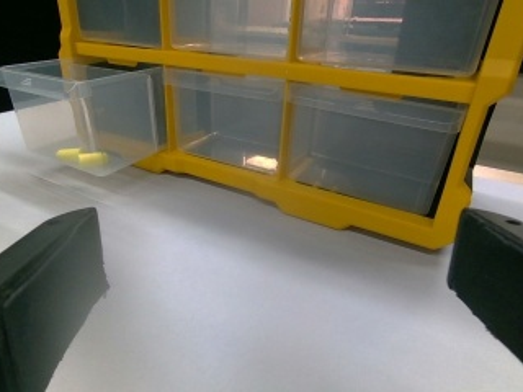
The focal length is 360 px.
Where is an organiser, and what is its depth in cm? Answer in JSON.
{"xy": [89, 108], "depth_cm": 26.6}
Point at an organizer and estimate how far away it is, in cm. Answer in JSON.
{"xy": [330, 95], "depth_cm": 24.4}
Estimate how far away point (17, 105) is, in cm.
31.2
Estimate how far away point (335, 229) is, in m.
0.276
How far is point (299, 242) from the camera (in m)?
0.261
